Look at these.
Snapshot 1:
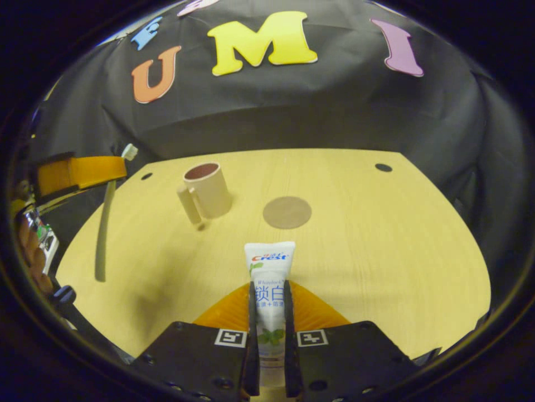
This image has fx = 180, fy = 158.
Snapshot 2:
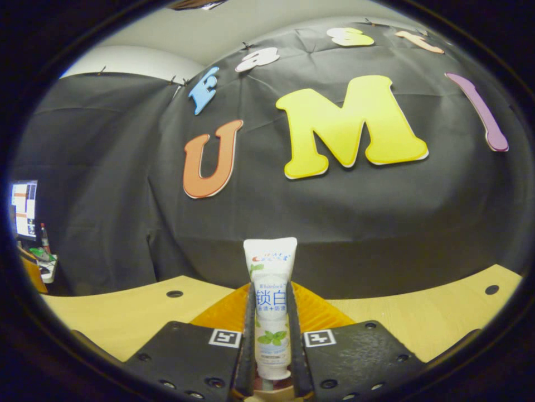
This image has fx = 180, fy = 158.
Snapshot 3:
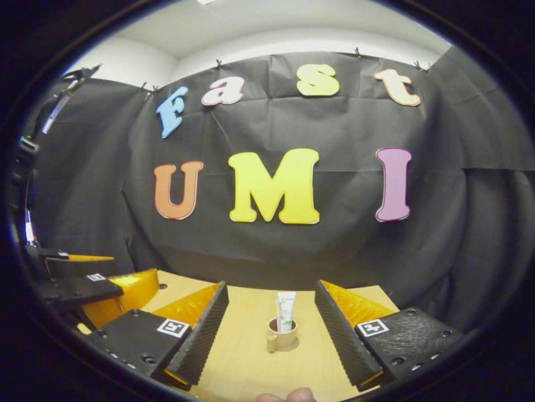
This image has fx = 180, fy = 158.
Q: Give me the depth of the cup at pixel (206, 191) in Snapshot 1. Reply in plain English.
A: The camera is separated from the cup at pixel (206, 191) in Snapshot 1 by 30.3 centimeters.
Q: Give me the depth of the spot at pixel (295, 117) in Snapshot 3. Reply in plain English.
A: The distance from the camera to the spot at pixel (295, 117) in Snapshot 3 is 65.2 centimeters.
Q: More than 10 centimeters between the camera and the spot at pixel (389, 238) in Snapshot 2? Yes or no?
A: yes
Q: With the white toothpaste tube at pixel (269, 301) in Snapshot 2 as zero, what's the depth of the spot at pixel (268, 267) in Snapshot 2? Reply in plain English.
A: The depth gap between the white toothpaste tube at pixel (269, 301) in Snapshot 2 and the farther spot at pixel (268, 267) in Snapshot 2 is 3.3 centimeters.
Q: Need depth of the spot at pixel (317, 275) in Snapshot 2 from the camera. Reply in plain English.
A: The spot at pixel (317, 275) in Snapshot 2 sits 33.4 centimeters from the camera.
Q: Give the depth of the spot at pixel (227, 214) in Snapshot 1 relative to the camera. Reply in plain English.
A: The spot at pixel (227, 214) in Snapshot 1 sits 34.7 centimeters from the camera.
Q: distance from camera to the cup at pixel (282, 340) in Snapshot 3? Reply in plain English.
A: The scene depth at the cup at pixel (282, 340) in Snapshot 3 is 32.8 centimeters.
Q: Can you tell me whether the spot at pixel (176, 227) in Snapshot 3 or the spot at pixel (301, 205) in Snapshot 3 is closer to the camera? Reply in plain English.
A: The spot at pixel (176, 227) in Snapshot 3 and the spot at pixel (301, 205) in Snapshot 3 differ in depth, and the closer of them is the spot at pixel (301, 205) in Snapshot 3.
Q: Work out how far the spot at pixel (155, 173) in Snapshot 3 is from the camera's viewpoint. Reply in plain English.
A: The spot at pixel (155, 173) in Snapshot 3 is at a depth of 78.4 centimeters.
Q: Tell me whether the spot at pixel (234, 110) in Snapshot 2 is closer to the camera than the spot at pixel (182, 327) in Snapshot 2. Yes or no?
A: no
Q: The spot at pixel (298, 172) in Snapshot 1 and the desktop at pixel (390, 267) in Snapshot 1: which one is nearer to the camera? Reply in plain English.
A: Checking the spot at pixel (298, 172) in Snapshot 1 against the desktop at pixel (390, 267) in Snapshot 1, the one with less depth is the desktop at pixel (390, 267) in Snapshot 1.
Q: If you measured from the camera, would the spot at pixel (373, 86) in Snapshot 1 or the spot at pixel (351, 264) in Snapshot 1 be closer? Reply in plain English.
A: The spot at pixel (373, 86) in Snapshot 1 and the spot at pixel (351, 264) in Snapshot 1 differ in depth, and the closer of them is the spot at pixel (351, 264) in Snapshot 1.
